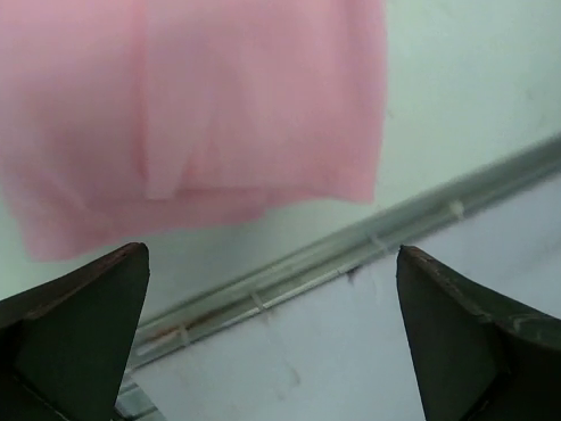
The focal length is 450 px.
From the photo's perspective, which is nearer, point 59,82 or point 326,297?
point 59,82

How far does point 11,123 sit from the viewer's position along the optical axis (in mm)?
198

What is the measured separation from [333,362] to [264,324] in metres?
0.083

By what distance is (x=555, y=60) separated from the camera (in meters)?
0.291

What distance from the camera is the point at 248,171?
0.824 feet

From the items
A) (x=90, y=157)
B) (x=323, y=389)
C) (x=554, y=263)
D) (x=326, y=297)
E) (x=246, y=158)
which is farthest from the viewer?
(x=554, y=263)

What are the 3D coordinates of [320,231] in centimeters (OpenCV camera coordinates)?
(2.6, 1.4, 29.0)

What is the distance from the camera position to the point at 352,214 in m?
0.293

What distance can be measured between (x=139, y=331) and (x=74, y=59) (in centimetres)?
16.4

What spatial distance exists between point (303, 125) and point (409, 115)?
0.070 metres

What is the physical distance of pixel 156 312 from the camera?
27.5 cm

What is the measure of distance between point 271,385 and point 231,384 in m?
0.034

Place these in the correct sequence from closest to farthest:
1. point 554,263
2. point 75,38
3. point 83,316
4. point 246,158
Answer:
point 83,316, point 75,38, point 246,158, point 554,263

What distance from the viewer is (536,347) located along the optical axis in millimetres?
65

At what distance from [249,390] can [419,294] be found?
24.7cm

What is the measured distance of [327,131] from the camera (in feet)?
0.841

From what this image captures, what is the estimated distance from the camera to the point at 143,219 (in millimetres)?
242

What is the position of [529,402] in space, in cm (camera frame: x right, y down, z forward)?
(3.8, 2.9, 6.7)

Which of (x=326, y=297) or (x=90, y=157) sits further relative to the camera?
(x=326, y=297)

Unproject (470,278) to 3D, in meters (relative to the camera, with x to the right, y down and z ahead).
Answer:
(0.156, 0.056, 0.364)

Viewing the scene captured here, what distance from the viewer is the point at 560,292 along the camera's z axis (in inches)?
17.25

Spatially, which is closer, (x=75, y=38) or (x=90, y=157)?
(x=75, y=38)
